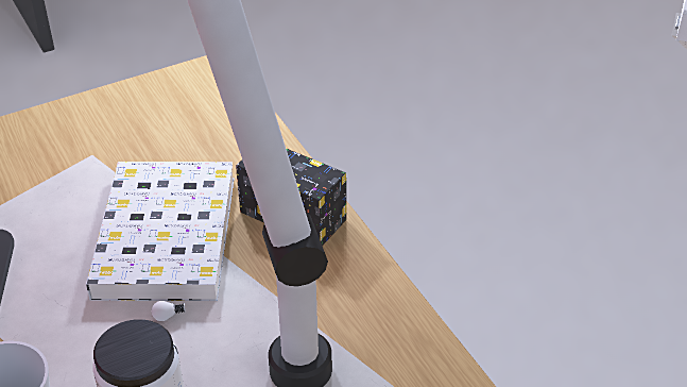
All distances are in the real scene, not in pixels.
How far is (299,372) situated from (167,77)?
61.8cm

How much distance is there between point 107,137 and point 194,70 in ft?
0.615

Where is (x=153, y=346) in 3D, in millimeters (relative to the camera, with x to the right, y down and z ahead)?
(-180, 144, 1043)

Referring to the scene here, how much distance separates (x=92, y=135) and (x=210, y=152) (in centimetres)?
16.9

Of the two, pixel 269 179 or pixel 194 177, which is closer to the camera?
pixel 269 179

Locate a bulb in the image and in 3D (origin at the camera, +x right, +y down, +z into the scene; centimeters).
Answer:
(166, 309), at (-20.0, 13.1, 124.4)

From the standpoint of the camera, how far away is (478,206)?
2659 millimetres

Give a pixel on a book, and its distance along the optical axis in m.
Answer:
[162, 232], 1.326 m

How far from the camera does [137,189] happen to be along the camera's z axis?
4.541 ft

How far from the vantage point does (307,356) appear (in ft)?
3.793

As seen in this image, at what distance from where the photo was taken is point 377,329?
1.246m

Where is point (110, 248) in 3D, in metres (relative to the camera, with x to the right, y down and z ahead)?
(-0.276, 0.065, 1.306)

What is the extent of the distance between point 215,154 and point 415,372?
45.1cm

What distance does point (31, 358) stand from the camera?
109.1cm

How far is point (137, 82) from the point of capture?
1.603 m

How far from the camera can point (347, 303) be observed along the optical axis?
127.6 centimetres

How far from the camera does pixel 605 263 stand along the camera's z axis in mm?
2513
